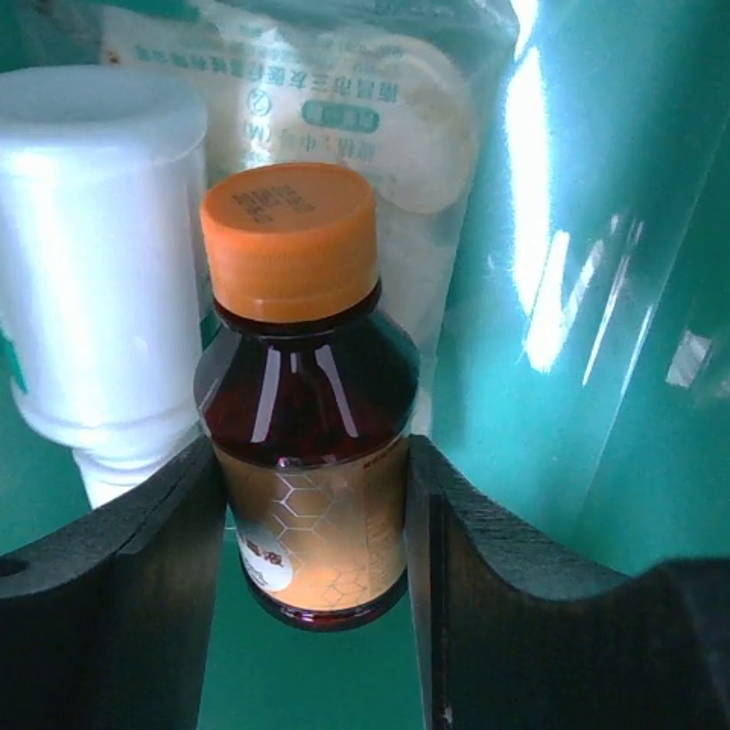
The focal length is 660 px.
Tell me whether the white bottle @ (67, 140) is left or right of the end effector. Left.
how far from the orange cap are the gripper tips right now
I need it in centimeters. Roughly is fine. 7 centimetres.
